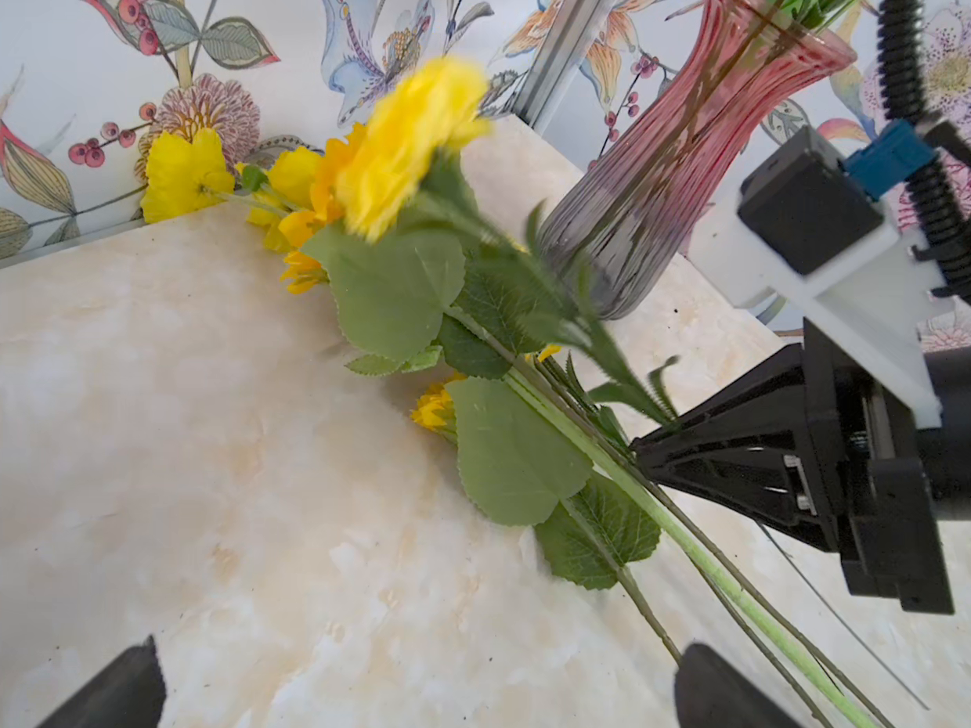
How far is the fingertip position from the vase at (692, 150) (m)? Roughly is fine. about 0.37 metres
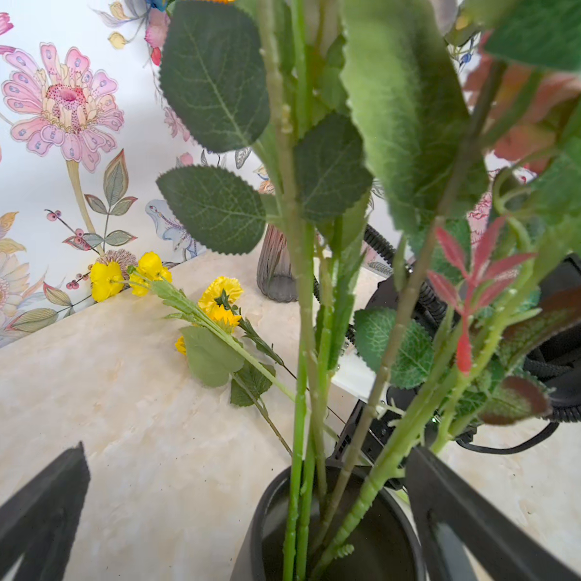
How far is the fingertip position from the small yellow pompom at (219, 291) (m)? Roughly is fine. about 0.45 metres
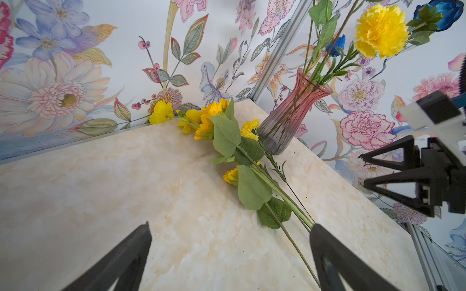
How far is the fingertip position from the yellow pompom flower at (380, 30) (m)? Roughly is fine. about 0.30 metres
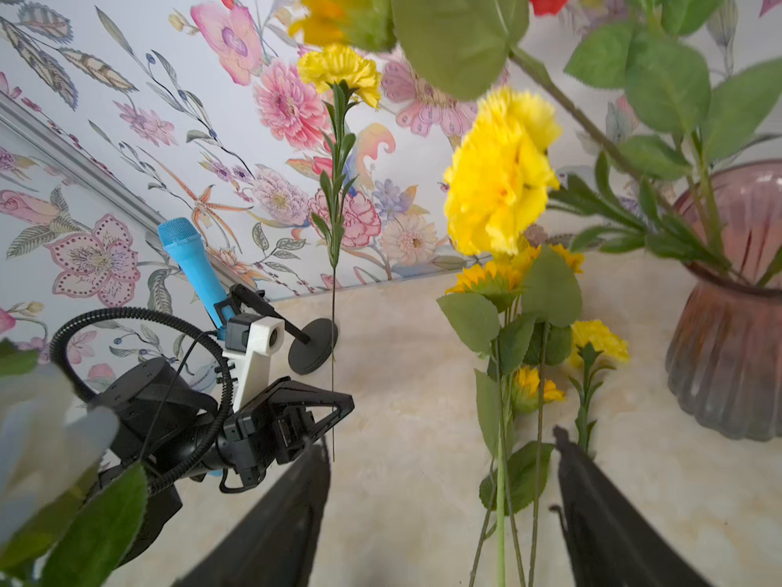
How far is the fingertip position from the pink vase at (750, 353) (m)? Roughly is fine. about 0.26 metres
